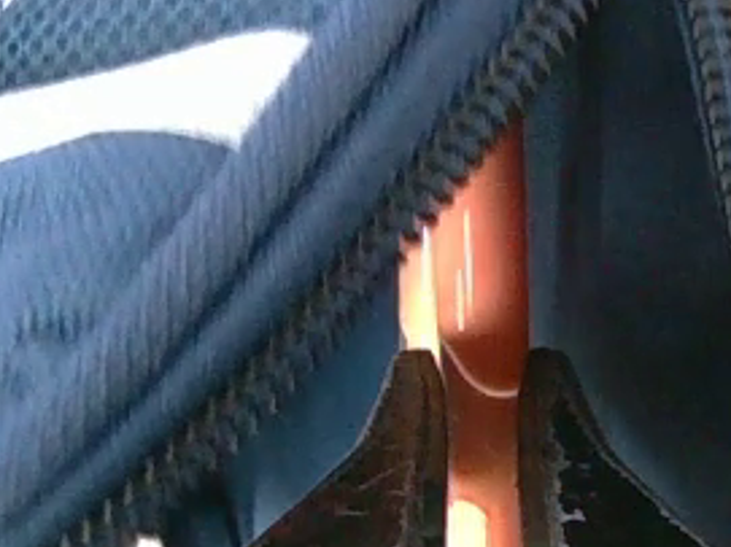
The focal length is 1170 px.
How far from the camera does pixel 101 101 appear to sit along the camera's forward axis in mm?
103

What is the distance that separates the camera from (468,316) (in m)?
0.13

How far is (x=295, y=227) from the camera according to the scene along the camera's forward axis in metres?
0.09

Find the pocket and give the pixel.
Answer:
[613,179]

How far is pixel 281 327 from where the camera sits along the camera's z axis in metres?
0.09

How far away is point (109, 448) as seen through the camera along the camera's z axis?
0.298 feet

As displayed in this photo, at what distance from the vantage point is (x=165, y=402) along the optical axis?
0.09 m

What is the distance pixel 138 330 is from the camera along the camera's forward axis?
89mm

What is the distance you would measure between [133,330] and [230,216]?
1.1cm

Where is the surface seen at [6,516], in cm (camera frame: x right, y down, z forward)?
(-2.5, 1.7, 9.0)

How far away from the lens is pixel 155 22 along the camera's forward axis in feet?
0.35

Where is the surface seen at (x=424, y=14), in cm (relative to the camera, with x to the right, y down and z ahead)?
(0.5, -2.0, 9.1)

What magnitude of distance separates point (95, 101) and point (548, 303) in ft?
0.18

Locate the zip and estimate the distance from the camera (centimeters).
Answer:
(465,138), 9.3 centimeters

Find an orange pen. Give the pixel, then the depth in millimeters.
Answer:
[481, 246], 128 millimeters
